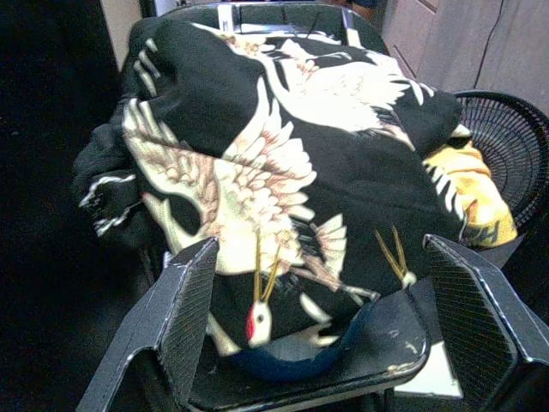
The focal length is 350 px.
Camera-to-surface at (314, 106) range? 23.2 cm
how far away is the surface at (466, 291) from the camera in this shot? 8.4 cm
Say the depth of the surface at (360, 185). 20.7 cm
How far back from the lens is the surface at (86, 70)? 43.1 cm
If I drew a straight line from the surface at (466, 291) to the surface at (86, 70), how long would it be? 48.6 cm
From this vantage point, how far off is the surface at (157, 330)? 7.0 cm
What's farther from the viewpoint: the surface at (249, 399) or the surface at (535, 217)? the surface at (535, 217)
